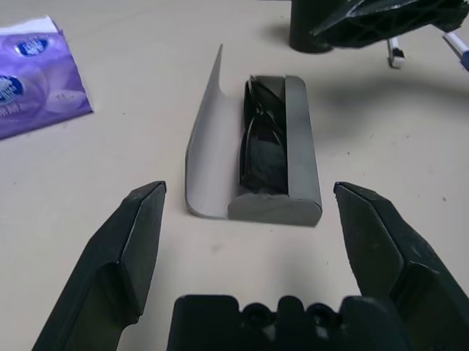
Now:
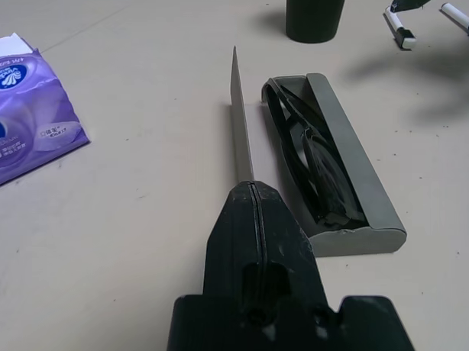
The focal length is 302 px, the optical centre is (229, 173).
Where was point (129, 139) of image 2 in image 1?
[125, 113]
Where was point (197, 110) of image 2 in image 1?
[189, 97]
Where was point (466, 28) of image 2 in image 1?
[460, 55]
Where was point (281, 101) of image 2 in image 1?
[251, 95]
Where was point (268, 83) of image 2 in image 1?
[248, 79]
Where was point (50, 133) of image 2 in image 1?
[60, 98]
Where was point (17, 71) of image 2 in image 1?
[41, 44]
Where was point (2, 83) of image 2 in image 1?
[27, 52]
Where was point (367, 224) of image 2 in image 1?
[286, 193]
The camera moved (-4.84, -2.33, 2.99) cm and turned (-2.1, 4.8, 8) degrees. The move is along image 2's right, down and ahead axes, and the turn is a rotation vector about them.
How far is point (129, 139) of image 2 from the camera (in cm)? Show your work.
Match in image 1: (125, 113)
Lens distortion: small
With the camera's turn undone = (125, 113) rotated by (2.1, -4.8, -8) degrees = (86, 117)
Shift in x = 86 − 129 = -43 px
Pixels from centre = 86 − 229 = -143 px
Depth = (focal length × move right − pixels from centre × move ahead) / shift = (302 × (-4.84) − (-143) × 2.99) / (-43) = (-1461.68 − (-427.57)) / (-43) = -1034.11 / (-43) = 24.0 cm
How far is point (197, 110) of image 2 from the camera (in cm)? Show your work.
Match in image 1: (189, 97)
Lens distortion: small
With the camera's turn undone = (189, 97) rotated by (2.1, -4.8, -8) degrees = (151, 92)
Shift in x = 151 − 197 = -46 px
Pixels from centre = 151 − 229 = -78 px
Depth = (focal length × move right − pixels from centre × move ahead) / shift = (302 × (-4.84) − (-78) × 2.99) / (-46) = (-1461.68 − (-233.22)) / (-46) = -1228.46 / (-46) = 26.7 cm
